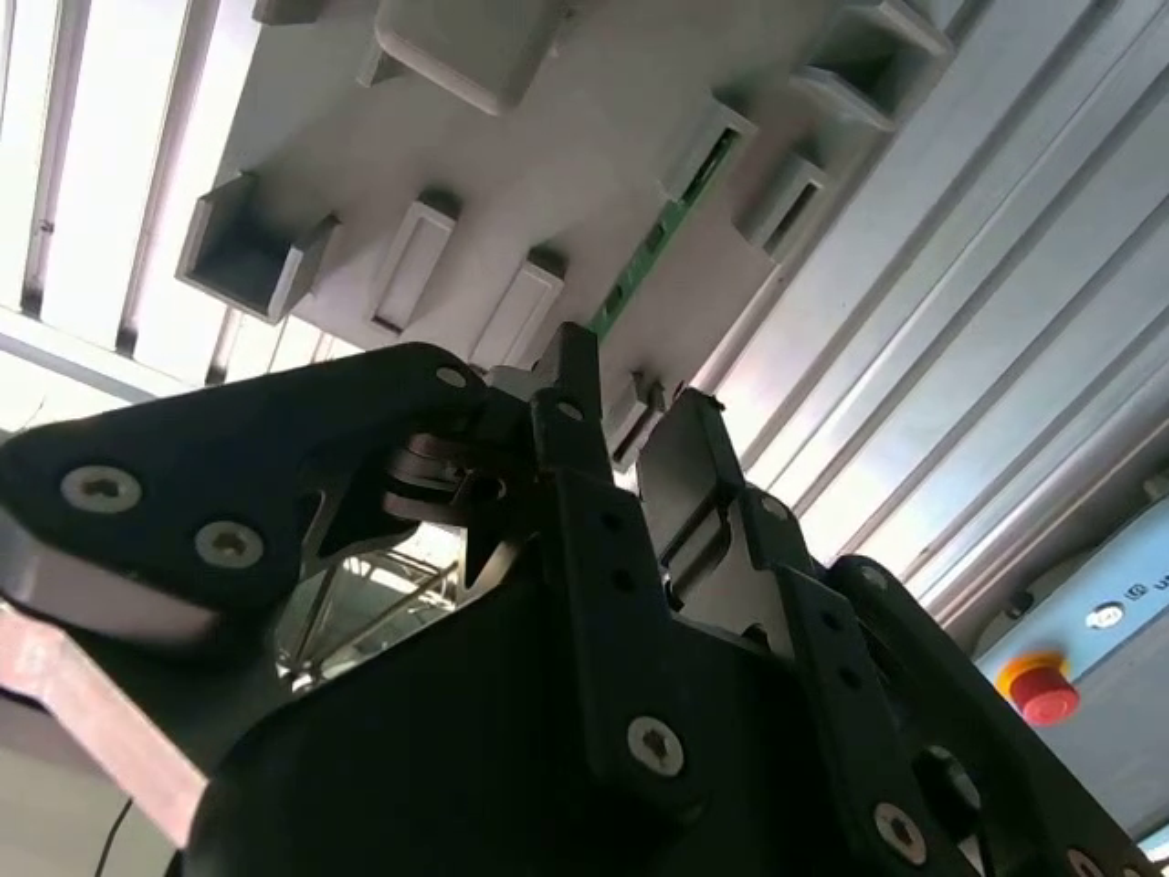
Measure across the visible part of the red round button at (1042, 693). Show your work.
Actual size: about 2.9 cm
Opposite edges: (1025, 670), (1062, 720)
Size in the image = sqrt((1062 - 1025)^2 + (720 - 670)^2) = 62 px
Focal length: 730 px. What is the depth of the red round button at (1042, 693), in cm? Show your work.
Distance from the camera = focal length * actual size / size in the image = 730 * 2.9 / 62 = 34.1 cm
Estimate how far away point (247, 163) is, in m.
0.271
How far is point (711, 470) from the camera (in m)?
0.131
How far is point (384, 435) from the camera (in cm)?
10.1
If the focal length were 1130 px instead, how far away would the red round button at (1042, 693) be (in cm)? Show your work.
Distance from the camera = focal length * actual size / size in the image = 1130 * 2.9 / 62 = 52.9 cm
